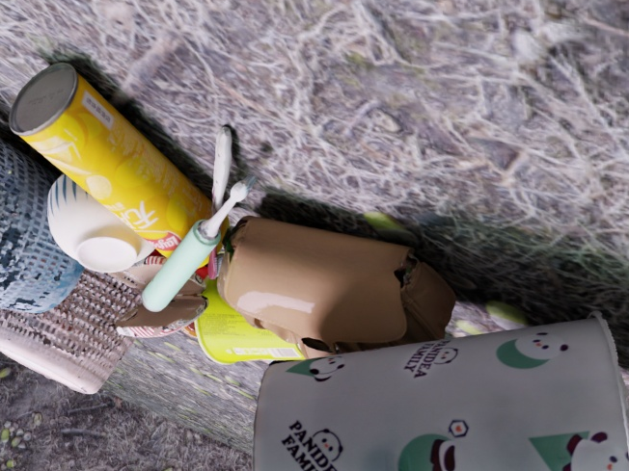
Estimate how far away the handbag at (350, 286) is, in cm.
76.7
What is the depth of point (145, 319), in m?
0.89
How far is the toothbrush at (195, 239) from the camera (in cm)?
75.4
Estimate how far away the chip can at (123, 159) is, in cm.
75.6
